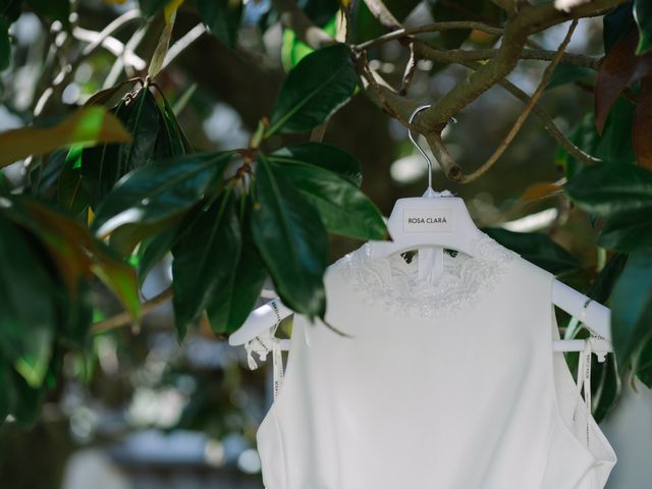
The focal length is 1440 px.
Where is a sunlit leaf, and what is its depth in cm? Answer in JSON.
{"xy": [314, 91], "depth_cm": 147.4}
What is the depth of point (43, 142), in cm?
130.4
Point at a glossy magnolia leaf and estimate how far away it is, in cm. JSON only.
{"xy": [290, 241], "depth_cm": 133.9}
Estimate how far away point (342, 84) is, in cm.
148.7
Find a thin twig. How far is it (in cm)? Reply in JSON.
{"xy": [524, 113], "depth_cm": 158.2}
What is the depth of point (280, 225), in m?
1.347
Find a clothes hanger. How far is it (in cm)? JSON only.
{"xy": [430, 242], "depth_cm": 165.9}
